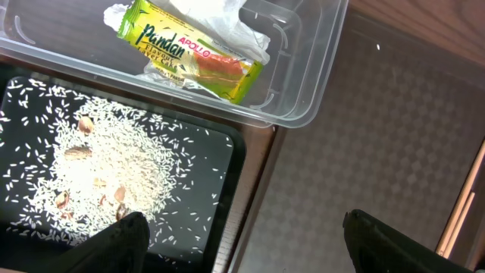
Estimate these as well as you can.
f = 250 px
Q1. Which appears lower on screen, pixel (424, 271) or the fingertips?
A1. Pixel (424, 271).

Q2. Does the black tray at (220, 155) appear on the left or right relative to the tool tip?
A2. Left.

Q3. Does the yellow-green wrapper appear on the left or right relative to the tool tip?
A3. Left.

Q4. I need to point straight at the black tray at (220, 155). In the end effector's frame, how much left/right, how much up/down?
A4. Left: 28 millimeters, down: 75 millimeters.

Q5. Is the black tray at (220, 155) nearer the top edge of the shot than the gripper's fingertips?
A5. Yep.

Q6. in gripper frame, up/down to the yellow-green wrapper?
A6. Up: 37 millimeters.

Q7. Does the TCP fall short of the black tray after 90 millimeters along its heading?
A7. Yep.

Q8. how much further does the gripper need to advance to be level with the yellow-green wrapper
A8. 186 millimeters.

